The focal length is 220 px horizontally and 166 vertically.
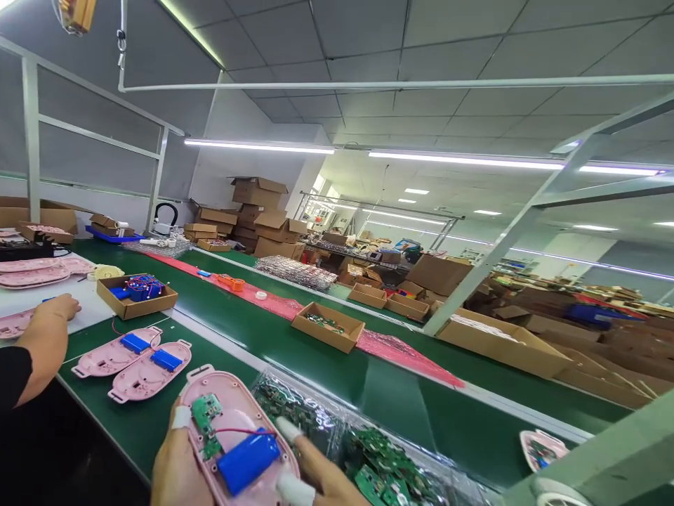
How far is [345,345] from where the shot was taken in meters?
0.790

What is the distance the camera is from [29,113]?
52.6cm

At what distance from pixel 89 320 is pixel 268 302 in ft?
2.122

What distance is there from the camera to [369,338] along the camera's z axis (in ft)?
3.201

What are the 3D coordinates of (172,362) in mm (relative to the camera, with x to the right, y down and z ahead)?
(-356, 337, 404)

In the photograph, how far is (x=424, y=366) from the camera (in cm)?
92.1

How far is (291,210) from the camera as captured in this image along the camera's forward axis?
12.672 feet

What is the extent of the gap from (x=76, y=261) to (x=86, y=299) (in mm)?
356

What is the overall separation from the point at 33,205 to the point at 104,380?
134.3 cm

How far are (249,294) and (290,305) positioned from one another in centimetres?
19.3

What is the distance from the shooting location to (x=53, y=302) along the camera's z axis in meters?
0.291

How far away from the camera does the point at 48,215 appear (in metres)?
0.800

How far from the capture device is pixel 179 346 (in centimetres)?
45.4

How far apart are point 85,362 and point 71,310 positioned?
160 millimetres

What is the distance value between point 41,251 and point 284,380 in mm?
1120

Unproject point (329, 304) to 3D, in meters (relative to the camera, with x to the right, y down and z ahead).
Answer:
(-0.053, 0.421, 1.461)

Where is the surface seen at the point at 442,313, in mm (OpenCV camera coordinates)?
(439, 373, 1310)

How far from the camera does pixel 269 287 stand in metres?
1.529
